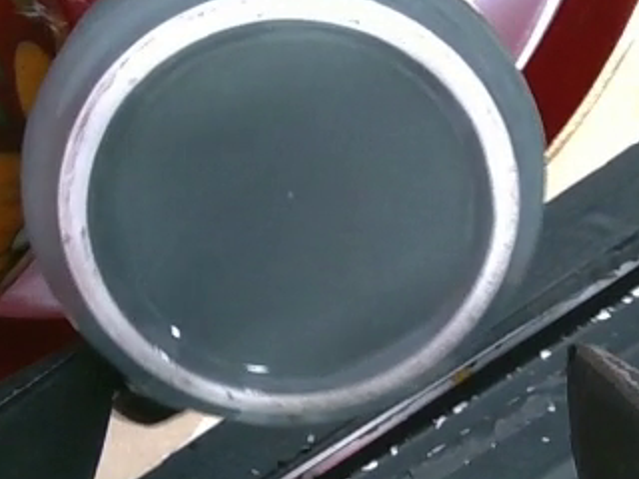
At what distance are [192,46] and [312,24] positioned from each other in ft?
0.055

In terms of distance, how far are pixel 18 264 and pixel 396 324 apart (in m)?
0.084

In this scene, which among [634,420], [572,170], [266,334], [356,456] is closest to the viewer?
[634,420]

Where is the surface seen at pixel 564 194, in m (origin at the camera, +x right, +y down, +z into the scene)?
(0.072, -0.013, 0.224)

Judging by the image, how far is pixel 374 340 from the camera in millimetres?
129

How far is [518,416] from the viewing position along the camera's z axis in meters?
0.249

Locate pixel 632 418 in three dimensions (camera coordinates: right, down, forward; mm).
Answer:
(44, 25, 108)

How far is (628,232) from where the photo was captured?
23.1cm

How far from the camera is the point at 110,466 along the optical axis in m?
0.246

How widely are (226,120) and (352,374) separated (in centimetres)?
4.8

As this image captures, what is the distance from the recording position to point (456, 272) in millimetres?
125

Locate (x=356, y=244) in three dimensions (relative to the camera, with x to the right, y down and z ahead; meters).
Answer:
(0.006, 0.001, 0.122)

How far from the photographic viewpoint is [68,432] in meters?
0.129

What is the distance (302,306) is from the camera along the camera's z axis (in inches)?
4.97

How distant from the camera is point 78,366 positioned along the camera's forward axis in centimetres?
13.3

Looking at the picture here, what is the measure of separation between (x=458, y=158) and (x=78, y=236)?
0.058 meters

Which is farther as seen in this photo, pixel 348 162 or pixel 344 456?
pixel 344 456

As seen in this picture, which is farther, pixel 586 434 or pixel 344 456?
pixel 344 456

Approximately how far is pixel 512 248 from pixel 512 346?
5.04 inches

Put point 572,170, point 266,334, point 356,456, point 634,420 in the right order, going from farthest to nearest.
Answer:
point 356,456, point 572,170, point 266,334, point 634,420

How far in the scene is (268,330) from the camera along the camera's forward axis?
12.8 cm

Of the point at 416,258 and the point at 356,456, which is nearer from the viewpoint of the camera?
the point at 416,258

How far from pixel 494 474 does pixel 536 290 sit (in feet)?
0.215
